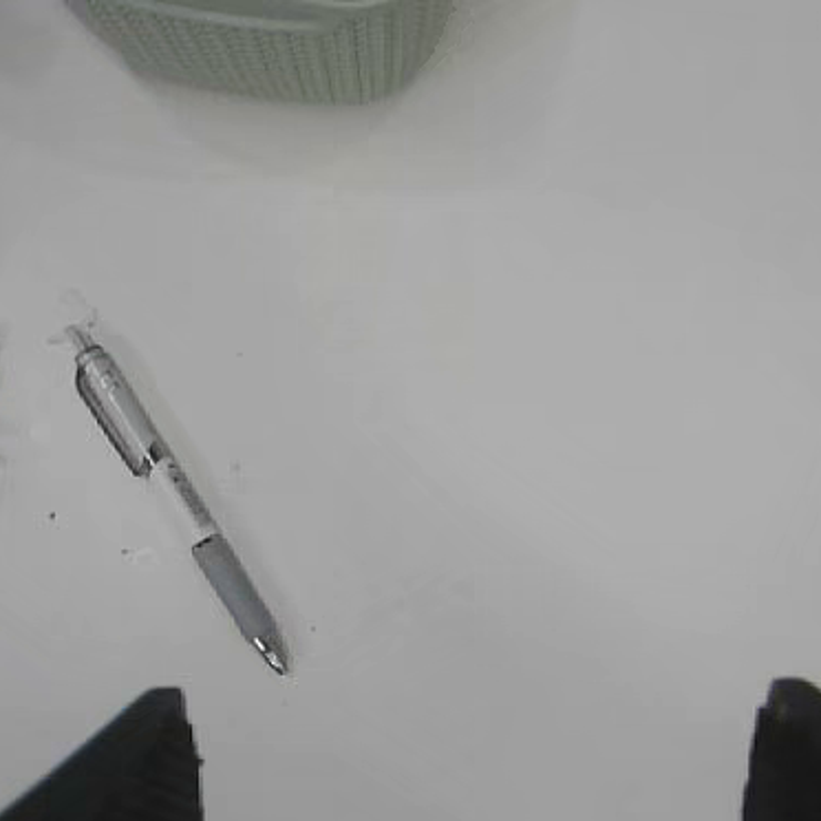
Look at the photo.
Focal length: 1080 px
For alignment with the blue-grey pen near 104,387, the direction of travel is left.
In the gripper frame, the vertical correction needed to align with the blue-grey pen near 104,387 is 5.7 centimetres down.
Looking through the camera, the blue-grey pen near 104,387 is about 39.7 centimetres away.
